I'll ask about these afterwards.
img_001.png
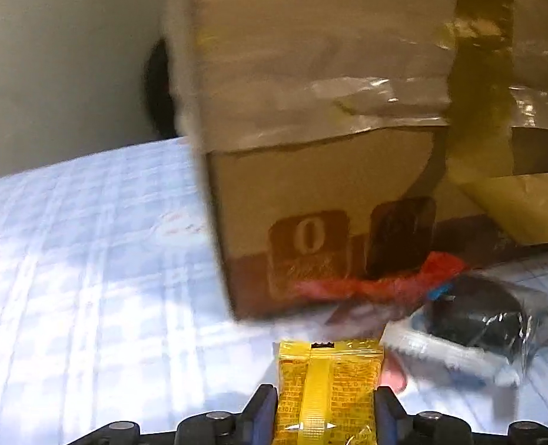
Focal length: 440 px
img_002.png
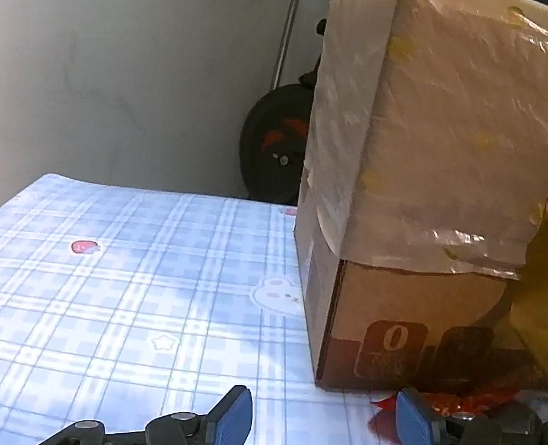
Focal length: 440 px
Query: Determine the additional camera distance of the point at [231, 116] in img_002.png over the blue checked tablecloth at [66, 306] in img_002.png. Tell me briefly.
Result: My estimate is 95.6cm.
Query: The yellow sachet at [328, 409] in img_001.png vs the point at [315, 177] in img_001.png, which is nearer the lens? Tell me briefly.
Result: The yellow sachet at [328, 409] in img_001.png is nearer.
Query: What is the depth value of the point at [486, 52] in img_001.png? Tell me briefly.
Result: 14.7cm, roughly.
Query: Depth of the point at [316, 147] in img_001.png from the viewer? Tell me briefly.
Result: I'd say 15.8cm.
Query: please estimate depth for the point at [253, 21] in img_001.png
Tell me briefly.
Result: It's 13.1cm away.
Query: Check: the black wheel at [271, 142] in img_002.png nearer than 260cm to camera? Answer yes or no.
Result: Yes
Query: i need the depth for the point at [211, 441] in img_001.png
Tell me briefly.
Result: The camera is 8.3cm from the point at [211, 441] in img_001.png.
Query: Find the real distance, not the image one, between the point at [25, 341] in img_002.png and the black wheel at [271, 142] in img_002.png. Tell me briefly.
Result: Estimated: 100.8cm.
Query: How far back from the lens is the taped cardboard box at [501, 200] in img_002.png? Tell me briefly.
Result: 17.4cm.
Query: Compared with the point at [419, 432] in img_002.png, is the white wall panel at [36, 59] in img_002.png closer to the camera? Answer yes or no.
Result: No
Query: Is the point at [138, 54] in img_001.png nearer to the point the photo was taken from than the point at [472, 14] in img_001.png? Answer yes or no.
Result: No
